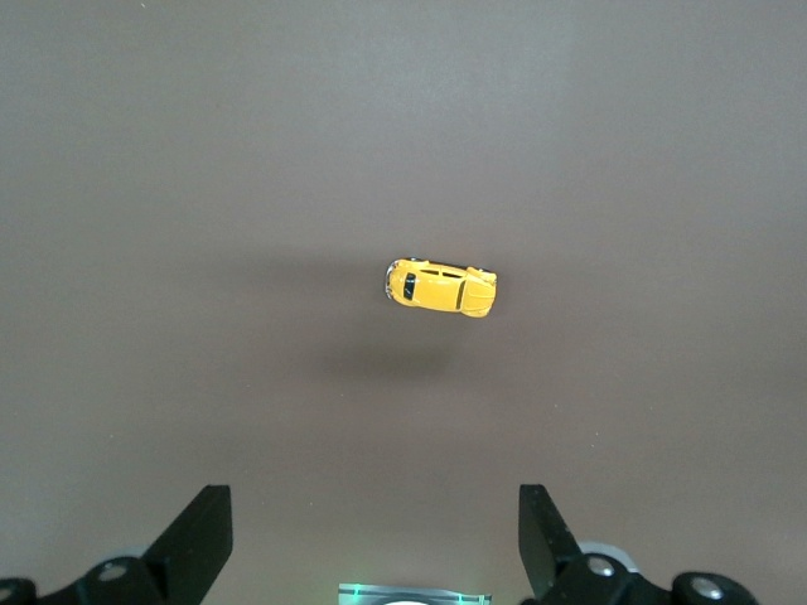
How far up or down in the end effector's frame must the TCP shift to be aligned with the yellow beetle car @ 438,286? You'd move 2.2 in up.
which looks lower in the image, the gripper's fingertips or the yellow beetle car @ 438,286 The gripper's fingertips are lower in the image.
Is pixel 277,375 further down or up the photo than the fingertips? Pixel 277,375 is further up in the photo.
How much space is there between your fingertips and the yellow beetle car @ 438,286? Estimated at 12.3 in.
